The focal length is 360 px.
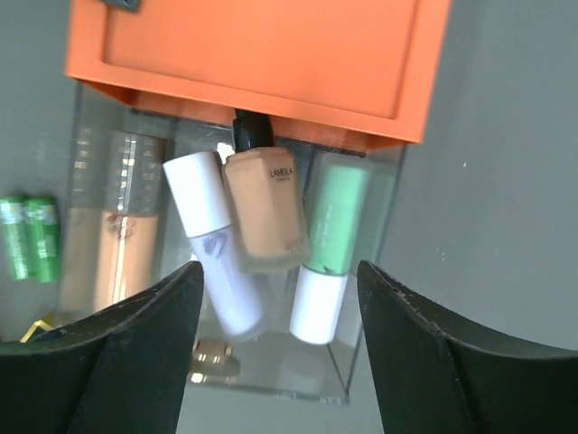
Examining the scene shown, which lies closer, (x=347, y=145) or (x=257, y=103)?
(x=257, y=103)

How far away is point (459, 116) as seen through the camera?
316mm

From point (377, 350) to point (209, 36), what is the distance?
14.5 cm

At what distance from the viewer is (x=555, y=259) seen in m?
0.34

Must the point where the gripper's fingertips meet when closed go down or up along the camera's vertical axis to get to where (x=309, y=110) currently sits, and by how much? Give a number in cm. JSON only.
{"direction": "up", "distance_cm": 7.0}

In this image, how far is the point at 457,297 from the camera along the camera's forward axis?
33.6 cm

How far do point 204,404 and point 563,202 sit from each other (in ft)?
1.28

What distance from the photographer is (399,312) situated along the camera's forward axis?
9.4 cm

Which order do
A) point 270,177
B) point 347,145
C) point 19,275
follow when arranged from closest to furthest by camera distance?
point 270,177 < point 347,145 < point 19,275

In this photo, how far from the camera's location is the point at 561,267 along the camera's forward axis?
1.123 feet

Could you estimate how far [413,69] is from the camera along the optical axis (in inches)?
6.41

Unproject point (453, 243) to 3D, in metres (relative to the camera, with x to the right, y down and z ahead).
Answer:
(0.154, 0.022, 0.330)

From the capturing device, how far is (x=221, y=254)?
205 mm

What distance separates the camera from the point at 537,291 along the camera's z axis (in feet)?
1.12

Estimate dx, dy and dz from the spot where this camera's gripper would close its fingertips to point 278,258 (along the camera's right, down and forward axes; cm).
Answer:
(-0.2, 0.2, 5.4)

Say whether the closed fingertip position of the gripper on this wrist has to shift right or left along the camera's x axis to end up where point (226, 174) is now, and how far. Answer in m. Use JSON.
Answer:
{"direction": "left", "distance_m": 0.032}

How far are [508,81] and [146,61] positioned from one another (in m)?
0.31

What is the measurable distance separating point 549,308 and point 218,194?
1.136 feet

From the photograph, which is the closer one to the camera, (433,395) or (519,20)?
(433,395)

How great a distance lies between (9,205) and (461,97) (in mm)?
391

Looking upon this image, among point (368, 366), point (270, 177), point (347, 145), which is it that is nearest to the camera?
point (270, 177)

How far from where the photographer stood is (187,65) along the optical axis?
0.16 meters

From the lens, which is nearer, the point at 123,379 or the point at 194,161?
the point at 123,379

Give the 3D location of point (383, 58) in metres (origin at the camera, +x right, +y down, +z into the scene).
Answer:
(0.044, -0.075, 0.163)

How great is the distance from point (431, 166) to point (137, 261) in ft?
0.84

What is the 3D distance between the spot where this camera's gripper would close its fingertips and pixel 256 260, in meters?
0.06

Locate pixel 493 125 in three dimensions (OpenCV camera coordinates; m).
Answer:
(0.187, -0.087, 0.320)
